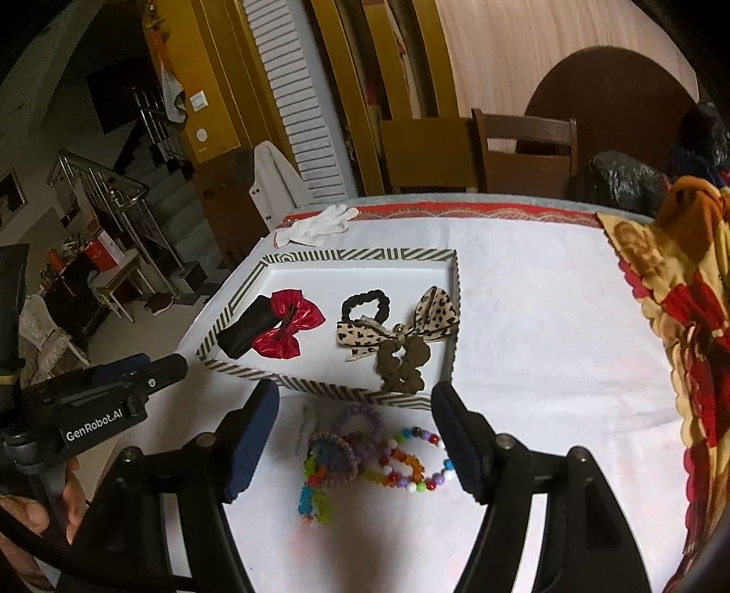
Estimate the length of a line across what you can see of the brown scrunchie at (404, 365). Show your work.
Real span ≈ 4.9 cm
Edges: (375, 360), (420, 366)
Span in the image = √((420 − 375)² + (366 − 360)²) = 45 px
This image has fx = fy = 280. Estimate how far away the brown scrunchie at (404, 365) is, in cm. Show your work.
Distance = focal length × real span / span in the image = 280 × 4.9 / 45 = 30.5 cm
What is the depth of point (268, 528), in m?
0.203
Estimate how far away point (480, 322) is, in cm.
32.1
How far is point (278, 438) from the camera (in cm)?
27.5
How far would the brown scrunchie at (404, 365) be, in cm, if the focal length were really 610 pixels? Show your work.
Distance = focal length × real span / span in the image = 610 × 4.9 / 45 = 66.4 cm
